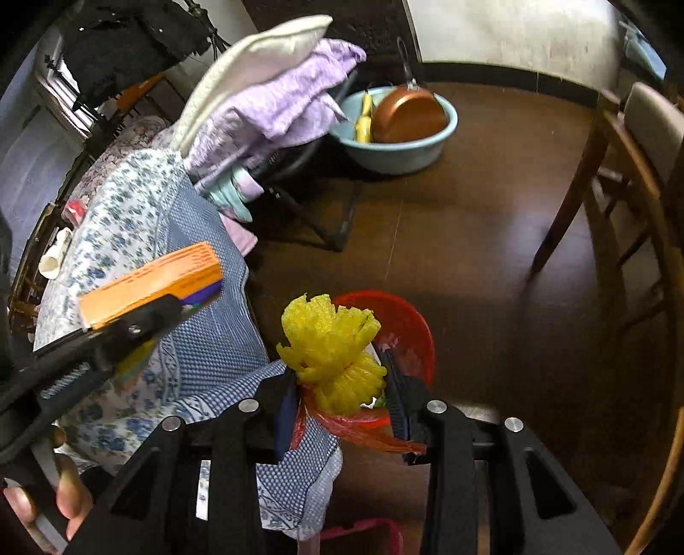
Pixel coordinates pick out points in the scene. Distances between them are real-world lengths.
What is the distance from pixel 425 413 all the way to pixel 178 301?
145mm

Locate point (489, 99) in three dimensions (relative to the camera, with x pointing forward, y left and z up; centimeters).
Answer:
(77.8, -62.9, 82.7)

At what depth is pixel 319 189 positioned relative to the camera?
31.92 inches

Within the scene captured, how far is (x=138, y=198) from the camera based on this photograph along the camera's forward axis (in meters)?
0.318

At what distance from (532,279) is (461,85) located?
103.0 centimetres

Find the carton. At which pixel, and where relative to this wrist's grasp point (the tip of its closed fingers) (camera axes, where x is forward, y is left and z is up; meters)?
(149, 283), offset (-0.003, 0.117, 0.041)

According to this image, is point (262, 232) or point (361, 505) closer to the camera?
point (361, 505)

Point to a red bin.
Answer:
(402, 328)

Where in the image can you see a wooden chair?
(632, 179)

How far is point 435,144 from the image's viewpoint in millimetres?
586

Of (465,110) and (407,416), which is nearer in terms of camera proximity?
(407,416)

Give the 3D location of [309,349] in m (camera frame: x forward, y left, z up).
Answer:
(0.091, 0.012, -0.021)

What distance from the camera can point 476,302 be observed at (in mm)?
520

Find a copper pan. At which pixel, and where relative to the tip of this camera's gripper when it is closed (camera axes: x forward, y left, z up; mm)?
(397,124), offset (442, -138, 467)

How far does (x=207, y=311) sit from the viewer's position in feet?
1.240

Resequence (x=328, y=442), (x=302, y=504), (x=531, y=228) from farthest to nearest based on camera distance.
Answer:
1. (x=531, y=228)
2. (x=328, y=442)
3. (x=302, y=504)

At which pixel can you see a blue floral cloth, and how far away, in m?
(128, 222), 0.277 m

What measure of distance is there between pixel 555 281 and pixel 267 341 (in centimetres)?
72.8

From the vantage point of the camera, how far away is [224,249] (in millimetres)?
504

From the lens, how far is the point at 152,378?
204 mm

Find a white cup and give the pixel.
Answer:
(56, 253)

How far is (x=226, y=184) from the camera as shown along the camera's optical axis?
1.502 feet

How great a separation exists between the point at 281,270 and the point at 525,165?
823 millimetres
